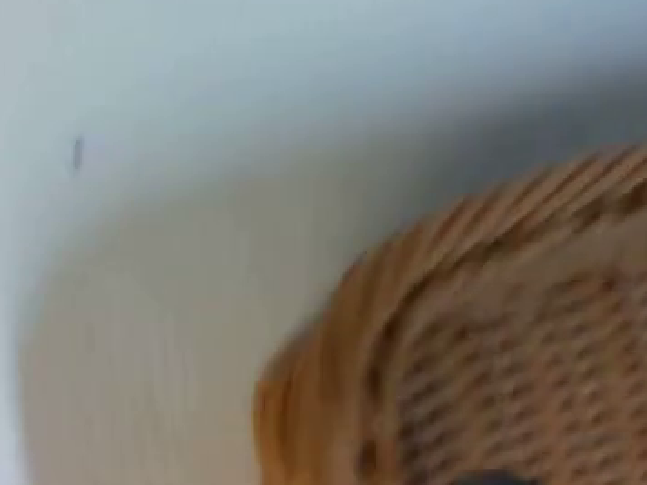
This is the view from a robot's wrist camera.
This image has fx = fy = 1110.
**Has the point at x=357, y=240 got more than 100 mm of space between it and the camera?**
Yep.

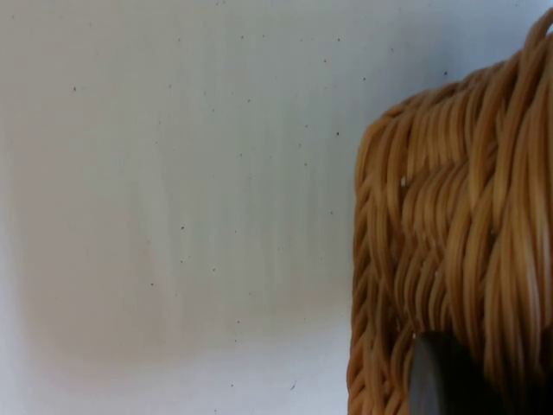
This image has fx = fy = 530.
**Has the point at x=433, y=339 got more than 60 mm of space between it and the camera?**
Yep.

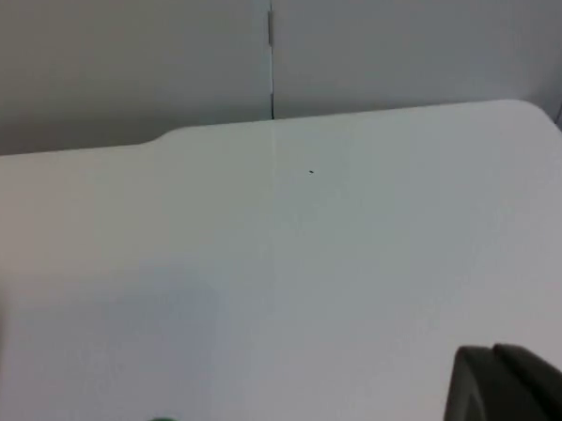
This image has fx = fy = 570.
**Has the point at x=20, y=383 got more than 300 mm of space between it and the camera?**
Yep.

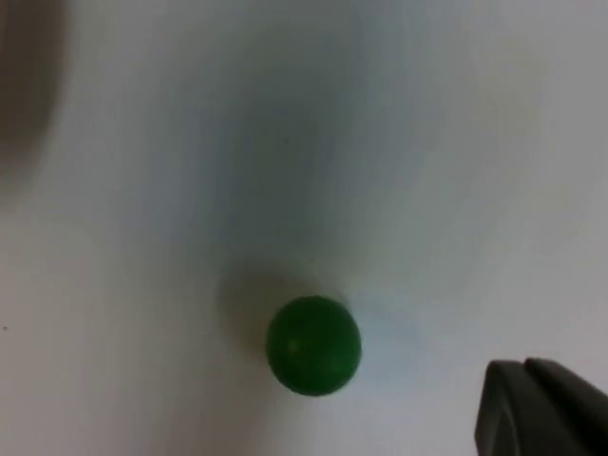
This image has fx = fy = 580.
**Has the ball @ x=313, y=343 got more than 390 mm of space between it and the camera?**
Nope.

